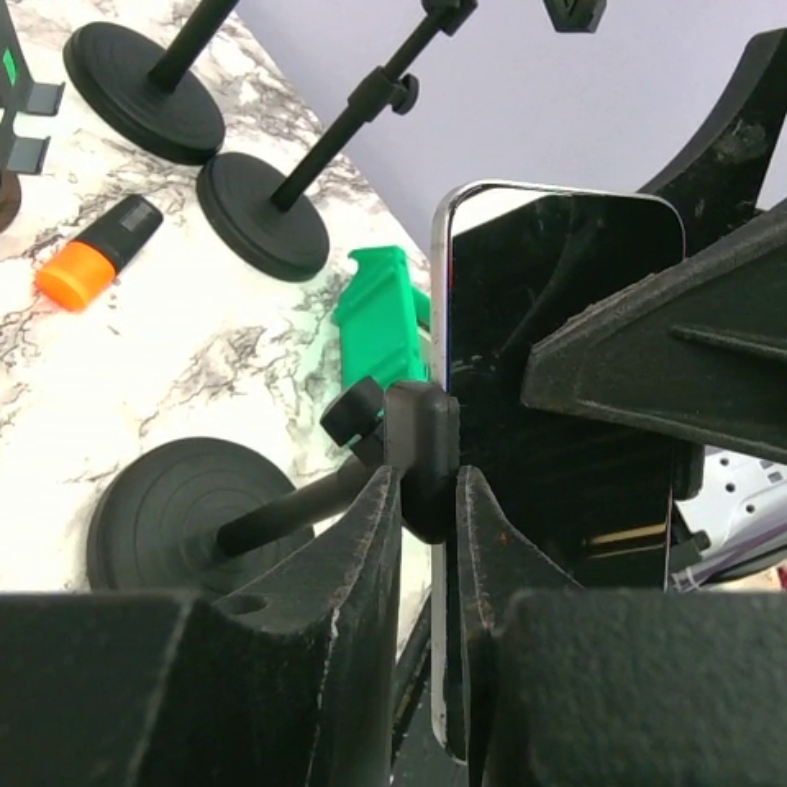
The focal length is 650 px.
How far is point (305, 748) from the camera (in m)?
0.060
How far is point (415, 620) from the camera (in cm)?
41.5
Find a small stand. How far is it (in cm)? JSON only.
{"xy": [140, 86], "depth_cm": 44.0}
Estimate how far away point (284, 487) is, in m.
0.370
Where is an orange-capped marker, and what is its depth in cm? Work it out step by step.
Position in the image: (74, 277)
Endpoints: (81, 233), (119, 271)
Apparent size = sqrt((119 - 81)^2 + (271 - 233)^2) = 54 px
Actual size ≈ 2.7 cm
Depth = focal length * actual size / apparent size = 650 * 2.7 / 54 = 32.5 cm
